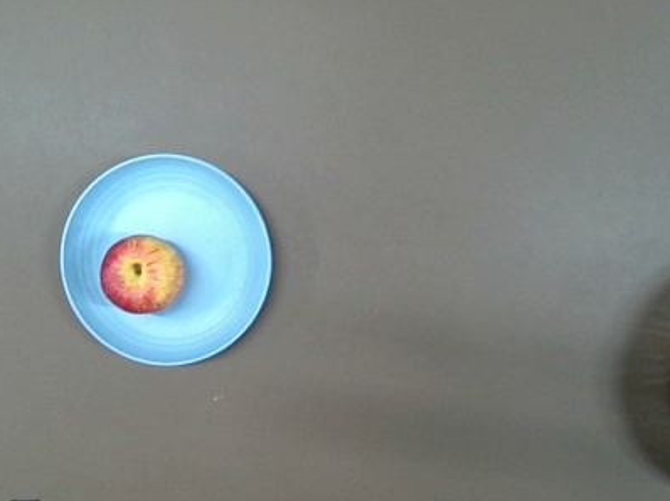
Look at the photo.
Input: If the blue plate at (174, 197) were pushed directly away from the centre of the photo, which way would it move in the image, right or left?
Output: Left
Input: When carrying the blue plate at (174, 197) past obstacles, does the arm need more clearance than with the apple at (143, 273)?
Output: Yes
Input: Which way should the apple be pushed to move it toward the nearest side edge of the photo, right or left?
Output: Left
